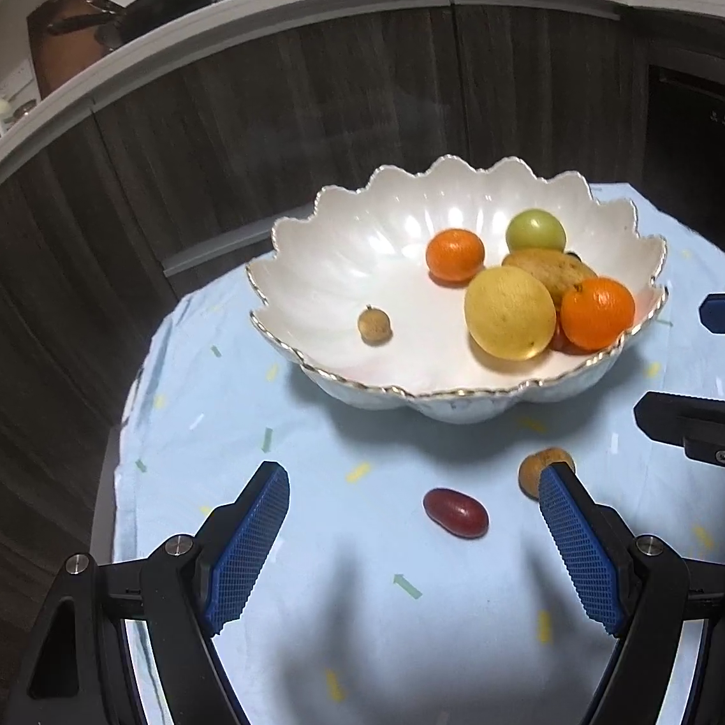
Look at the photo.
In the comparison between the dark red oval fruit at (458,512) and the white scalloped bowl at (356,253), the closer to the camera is the dark red oval fruit.
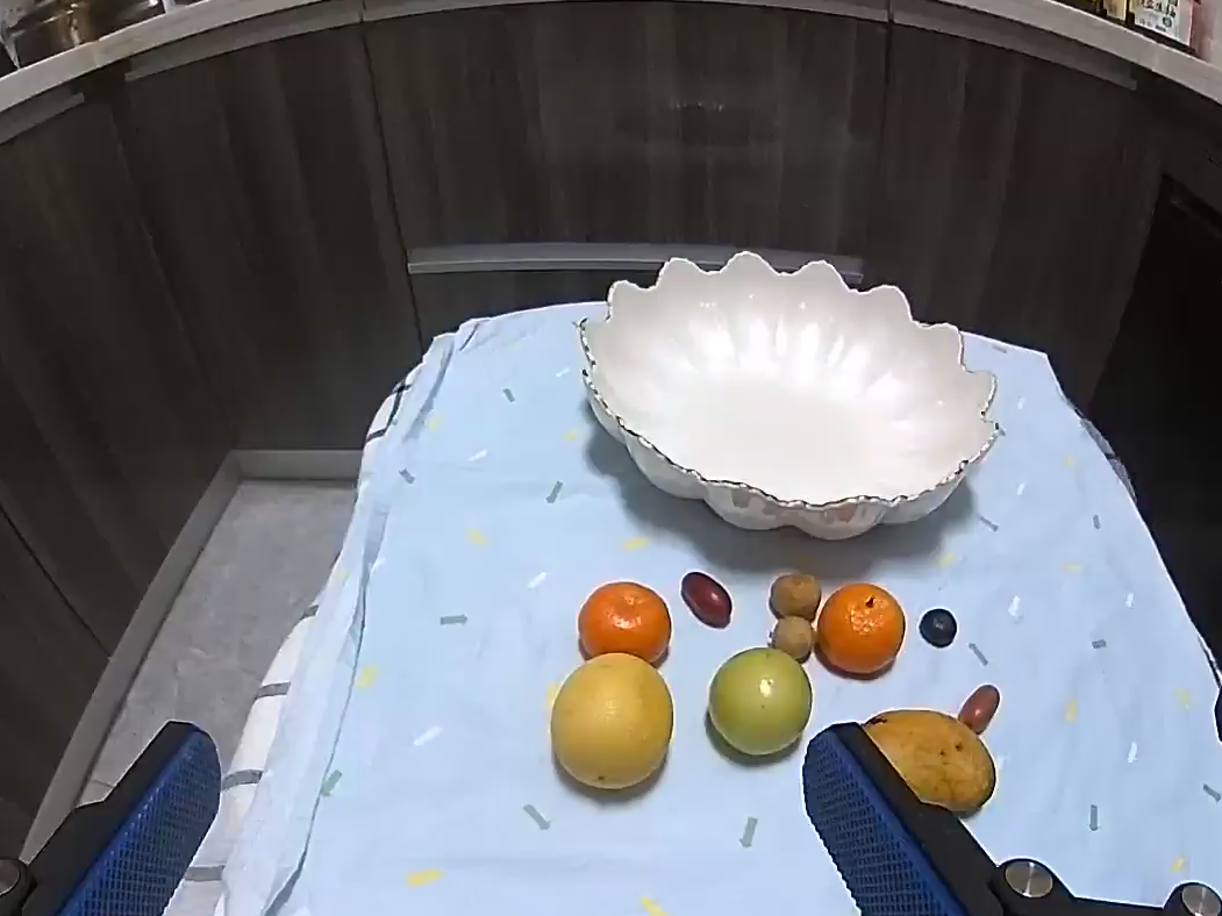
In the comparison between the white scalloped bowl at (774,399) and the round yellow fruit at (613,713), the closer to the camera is the round yellow fruit.
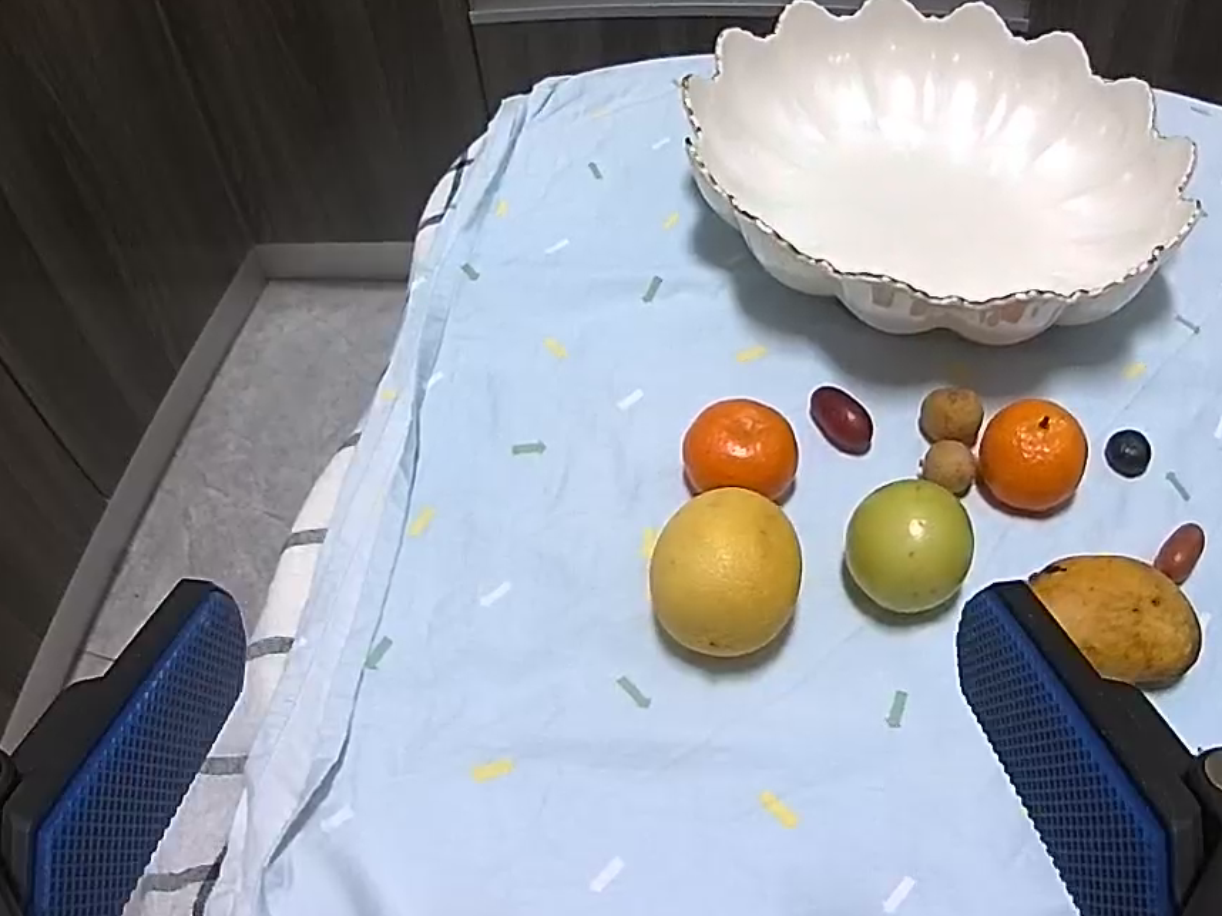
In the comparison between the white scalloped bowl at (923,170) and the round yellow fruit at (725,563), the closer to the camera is the round yellow fruit.
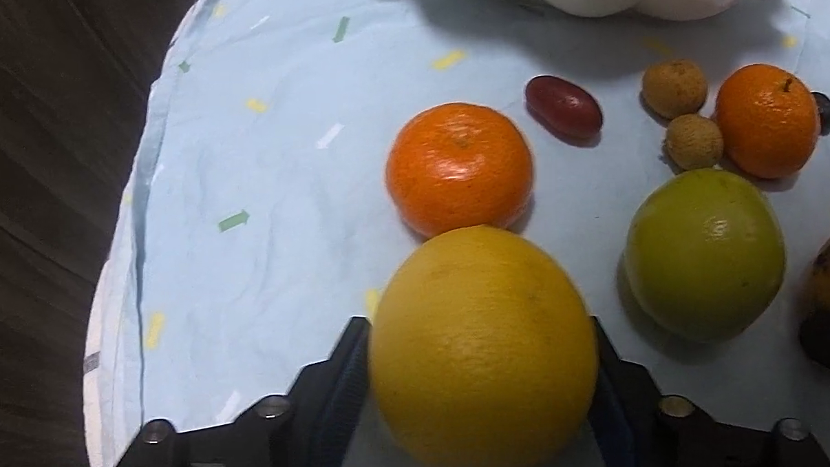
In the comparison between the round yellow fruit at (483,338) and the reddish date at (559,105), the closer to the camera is the round yellow fruit.
